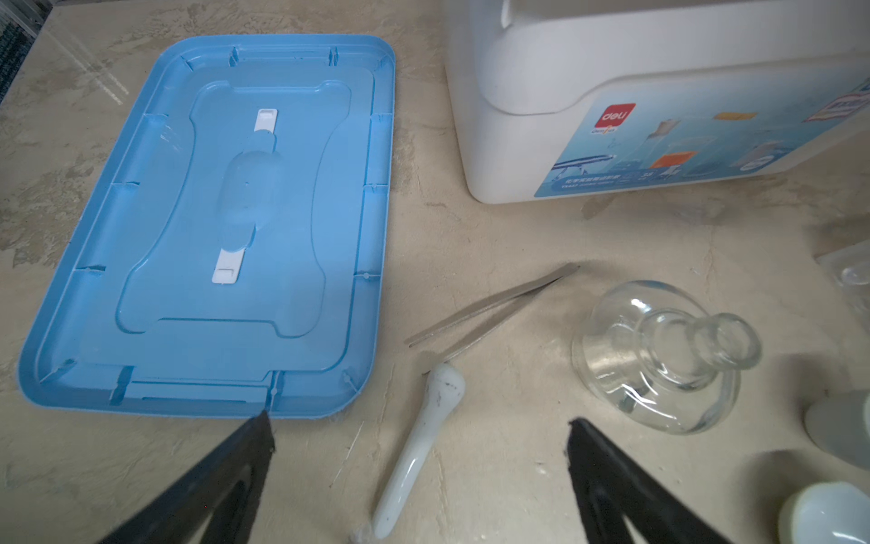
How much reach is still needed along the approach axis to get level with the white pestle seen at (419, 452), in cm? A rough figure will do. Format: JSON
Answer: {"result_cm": 6}
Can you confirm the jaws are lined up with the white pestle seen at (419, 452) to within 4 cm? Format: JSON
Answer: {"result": false}
